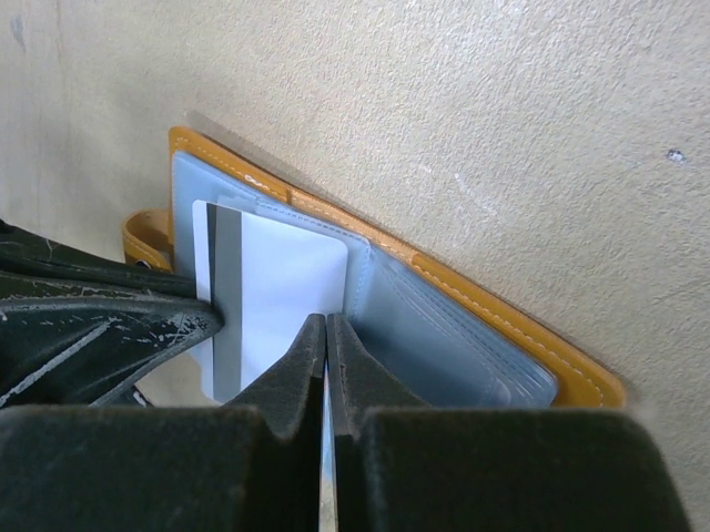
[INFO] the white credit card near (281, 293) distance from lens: 15.3cm
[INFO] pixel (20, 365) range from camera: 15.7cm
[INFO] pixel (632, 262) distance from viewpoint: 9.8cm
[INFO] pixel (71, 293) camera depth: 14.9cm
